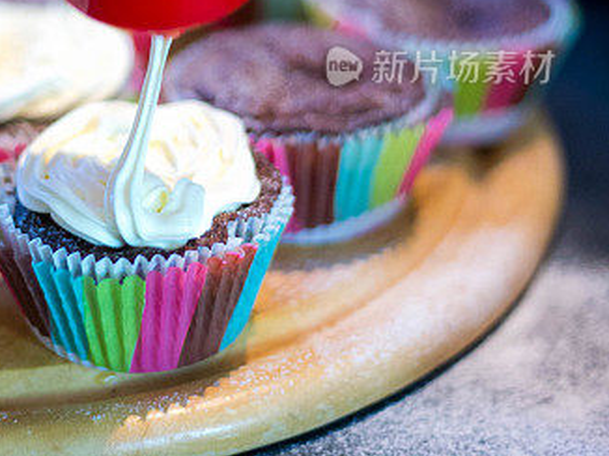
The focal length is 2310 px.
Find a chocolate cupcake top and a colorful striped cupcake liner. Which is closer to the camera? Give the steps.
Chocolate cupcake top: at (294, 79), depth ≈ 59.6 cm
Colorful striped cupcake liner: at (127, 288), depth ≈ 51.2 cm
Comparison: 51.2 < 59.6
Answer: colorful striped cupcake liner
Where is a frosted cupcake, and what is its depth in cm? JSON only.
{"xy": [133, 236], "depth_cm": 51.7}
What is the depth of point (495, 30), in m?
0.63
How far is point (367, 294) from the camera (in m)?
0.56
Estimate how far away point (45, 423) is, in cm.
51.2
